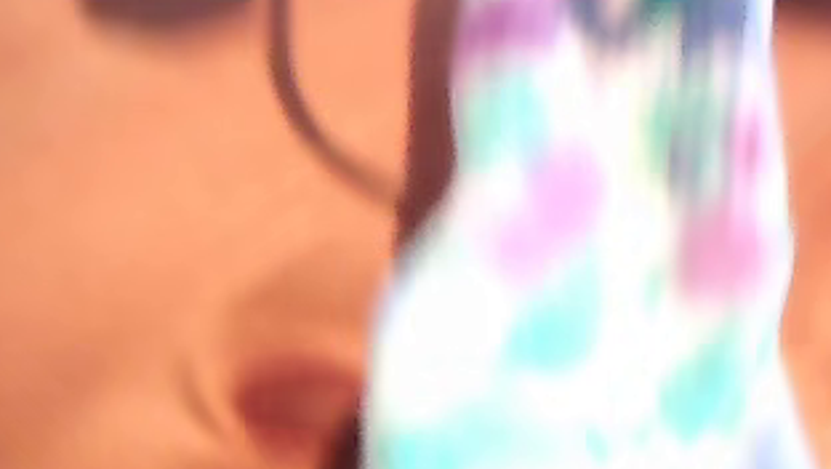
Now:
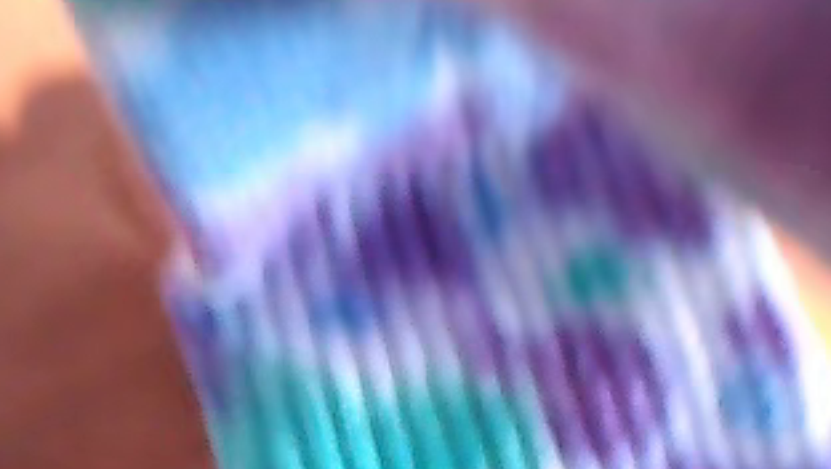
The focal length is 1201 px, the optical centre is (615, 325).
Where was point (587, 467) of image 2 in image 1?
out of view
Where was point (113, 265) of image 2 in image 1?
[191, 460]
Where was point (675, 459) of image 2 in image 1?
out of view
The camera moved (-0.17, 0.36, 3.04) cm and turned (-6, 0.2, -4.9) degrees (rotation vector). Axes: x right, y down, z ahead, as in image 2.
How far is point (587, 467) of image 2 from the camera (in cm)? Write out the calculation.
Match in image 1: out of view, so can't triangulate
Depth ≈ 14.0 cm
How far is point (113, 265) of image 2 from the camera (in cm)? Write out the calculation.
Match in image 1: (191, 460)
Lens distortion: small
Without the rotation = (191, 460) rotated by (6, -0.2, 4.9) degrees = (184, 297)
Shift in x = 184 − 113 = 71 px
Pixels from centre = 184 − 615 = -431 px
Depth = (focal length × move right − pixels from centre × move ahead) / shift = (1201 × (-0.17) − (-431) × 3.04) / 71 = (-204.17 − (-1310.24)) / 71 = 1106.07 / 71 = 15.6 cm
